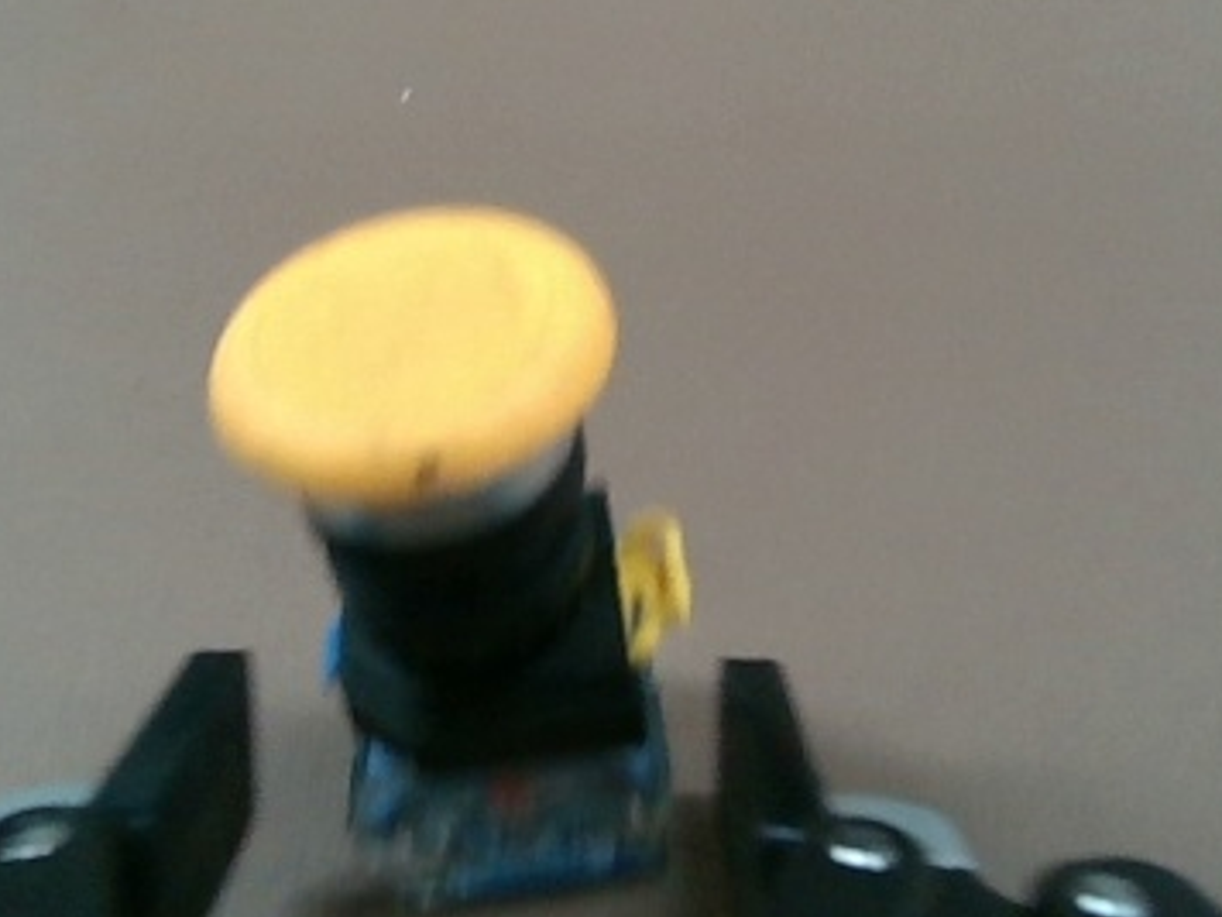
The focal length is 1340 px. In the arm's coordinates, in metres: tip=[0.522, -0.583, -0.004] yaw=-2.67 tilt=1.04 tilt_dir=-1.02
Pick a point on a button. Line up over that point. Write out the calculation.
Button: pixel (413, 348)
Where the gripper would land: (483, 775)
Offset right in the image ≈ 0.006 m (measured parallel to the ground, though from here the point appears left of the landing spot)
Offset up in the image ≈ -0.001 m
Image right, in the arm's axes = (cos(yaw), sin(yaw)) = (cos(-2.67), sin(-2.67)) = (-0.891, -0.454)
Image up, in the arm's axes = (-sin(yaw), cos(yaw)) = (0.454, -0.891)
Move = offset right × image right + offset up × image up = 0.006 × (-0.891, -0.454) + (-0.001) × (0.454, -0.891) = (-0.006, -0.002) m
New position = tip + move = (0.522, -0.583) + (-0.006, -0.002) = (0.516, -0.585) m
Length of the move = √((-0.006)² + (-0.002)²) = 0.006 m
Lined up before moving (within 0.02 m)? 0.006 < 0.02, so yes
